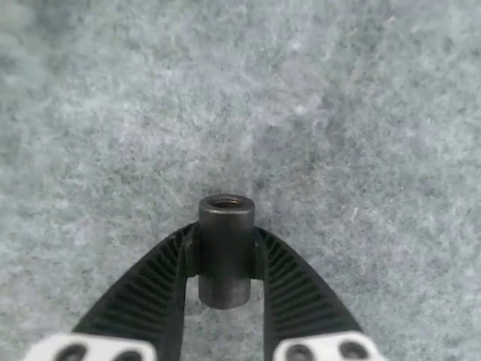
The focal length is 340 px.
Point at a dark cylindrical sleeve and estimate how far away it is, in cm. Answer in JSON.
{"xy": [225, 248], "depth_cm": 11.1}
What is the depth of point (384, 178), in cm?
13.4
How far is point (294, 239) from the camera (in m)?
0.133
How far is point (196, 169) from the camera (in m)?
0.126
